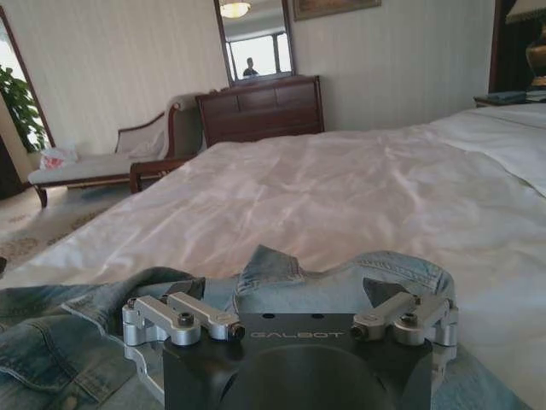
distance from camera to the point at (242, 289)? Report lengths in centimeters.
39.3 centimeters.

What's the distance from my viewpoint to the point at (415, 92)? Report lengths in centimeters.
318.0 centimeters, roughly.

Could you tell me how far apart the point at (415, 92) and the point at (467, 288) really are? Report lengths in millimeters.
~3210 millimeters

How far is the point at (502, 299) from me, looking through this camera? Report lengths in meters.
Estimated at 0.400 meters.

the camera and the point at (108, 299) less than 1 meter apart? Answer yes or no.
yes

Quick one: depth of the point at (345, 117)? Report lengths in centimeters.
The camera is 336.7 centimeters from the point at (345, 117).

